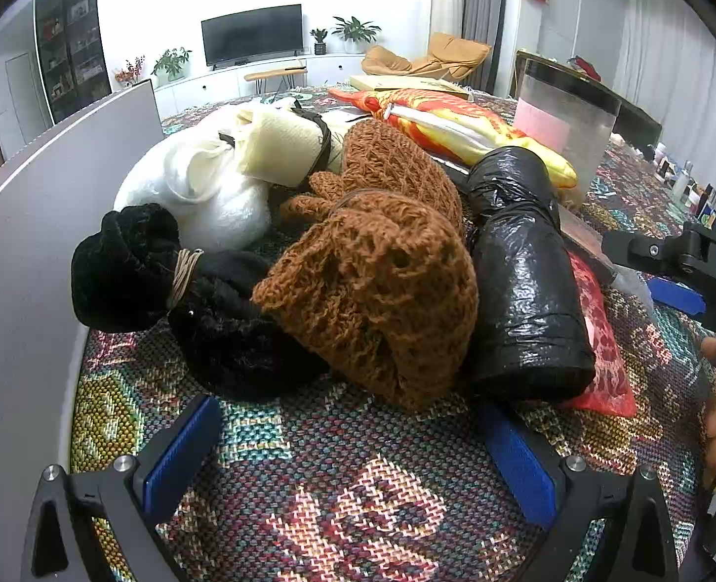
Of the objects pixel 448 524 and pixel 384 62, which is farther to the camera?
pixel 384 62

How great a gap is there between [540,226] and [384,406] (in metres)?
0.098

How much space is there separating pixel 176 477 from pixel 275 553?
49mm

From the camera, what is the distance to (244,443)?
10.7 cm

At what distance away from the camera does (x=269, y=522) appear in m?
0.087

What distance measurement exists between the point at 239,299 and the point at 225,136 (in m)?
0.123

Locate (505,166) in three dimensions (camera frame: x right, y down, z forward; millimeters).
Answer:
(74, -63, 131)

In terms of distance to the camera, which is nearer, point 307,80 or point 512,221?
point 512,221

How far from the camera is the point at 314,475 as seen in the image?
3.98 inches

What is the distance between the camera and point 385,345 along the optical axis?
0.104m

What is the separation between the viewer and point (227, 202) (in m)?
0.149

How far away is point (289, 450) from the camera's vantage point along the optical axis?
107mm

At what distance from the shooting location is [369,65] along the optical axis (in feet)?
5.984

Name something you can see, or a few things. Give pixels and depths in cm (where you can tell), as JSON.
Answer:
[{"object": "cream cloth roll", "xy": [284, 148], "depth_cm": 13.7}, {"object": "red mesh bag", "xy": [600, 345]}, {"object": "black plastic-wrapped roll", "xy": [526, 286], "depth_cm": 9.1}, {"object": "patterned woven cloth", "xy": [343, 514], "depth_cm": 9.1}, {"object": "white panel", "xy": [22, 246]}]

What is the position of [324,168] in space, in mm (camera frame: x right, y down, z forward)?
(-17, -64, 150)

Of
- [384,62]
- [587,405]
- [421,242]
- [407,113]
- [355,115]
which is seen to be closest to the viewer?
[421,242]

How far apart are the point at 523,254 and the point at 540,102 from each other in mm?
182

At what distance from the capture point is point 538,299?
87 mm
